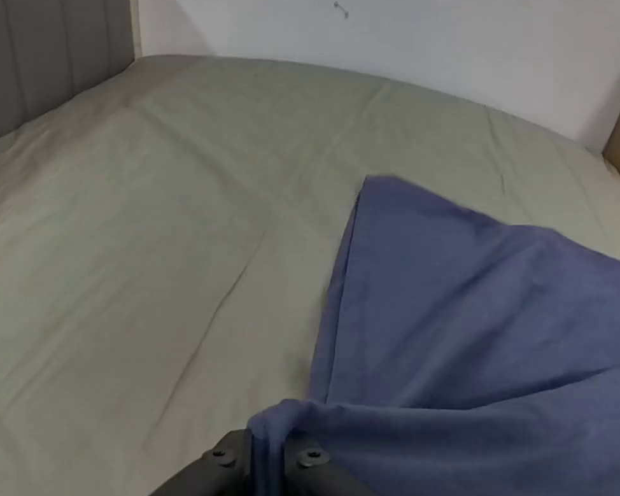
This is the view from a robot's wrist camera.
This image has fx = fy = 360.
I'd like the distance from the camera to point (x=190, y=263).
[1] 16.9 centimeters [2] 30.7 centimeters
2
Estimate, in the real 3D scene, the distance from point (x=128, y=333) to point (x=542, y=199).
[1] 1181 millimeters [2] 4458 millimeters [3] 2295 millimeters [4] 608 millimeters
4
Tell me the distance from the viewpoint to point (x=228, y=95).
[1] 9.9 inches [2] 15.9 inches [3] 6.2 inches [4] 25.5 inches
4
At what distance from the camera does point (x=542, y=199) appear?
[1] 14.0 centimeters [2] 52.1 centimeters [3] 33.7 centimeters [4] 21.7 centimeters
2
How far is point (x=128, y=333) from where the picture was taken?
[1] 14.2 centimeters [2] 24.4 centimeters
2
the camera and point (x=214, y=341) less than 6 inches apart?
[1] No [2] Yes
1
